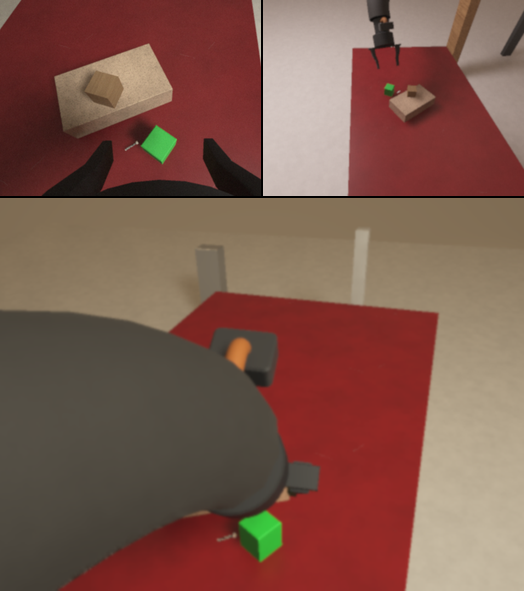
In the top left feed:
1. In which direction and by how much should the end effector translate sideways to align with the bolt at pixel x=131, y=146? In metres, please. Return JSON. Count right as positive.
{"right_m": -0.036}
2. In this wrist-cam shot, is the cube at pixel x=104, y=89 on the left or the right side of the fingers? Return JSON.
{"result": "left"}
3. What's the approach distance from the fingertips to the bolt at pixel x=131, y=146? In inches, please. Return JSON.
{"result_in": 4.2}
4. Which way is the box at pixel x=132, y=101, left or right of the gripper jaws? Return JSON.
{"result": "left"}
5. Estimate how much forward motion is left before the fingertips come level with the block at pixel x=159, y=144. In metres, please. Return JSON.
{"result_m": 0.075}
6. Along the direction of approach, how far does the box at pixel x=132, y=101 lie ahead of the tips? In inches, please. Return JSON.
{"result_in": 4.3}
